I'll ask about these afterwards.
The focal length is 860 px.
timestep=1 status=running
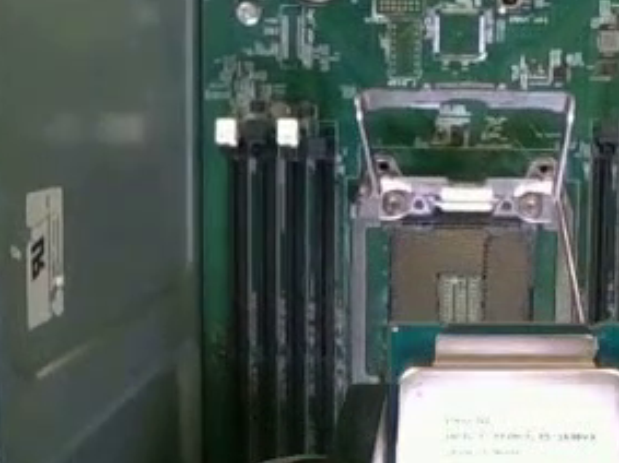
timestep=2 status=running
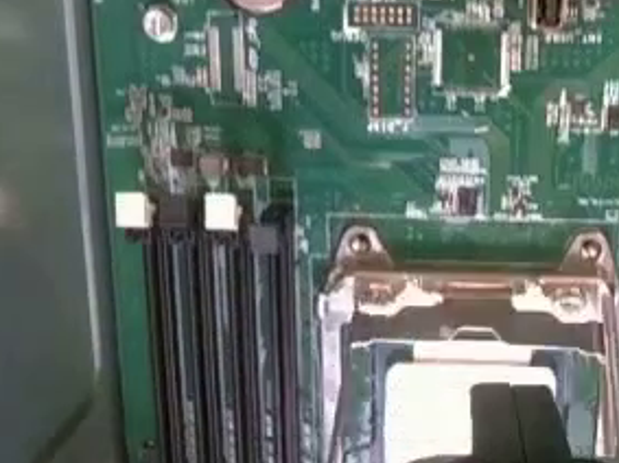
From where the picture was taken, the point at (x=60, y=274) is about 0.207 m away.
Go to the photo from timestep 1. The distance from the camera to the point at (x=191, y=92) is 0.297 m.
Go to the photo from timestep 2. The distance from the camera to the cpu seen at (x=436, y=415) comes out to 0.215 m.
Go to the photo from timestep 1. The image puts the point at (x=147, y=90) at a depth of 0.264 m.
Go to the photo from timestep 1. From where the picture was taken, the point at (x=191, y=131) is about 0.299 m away.
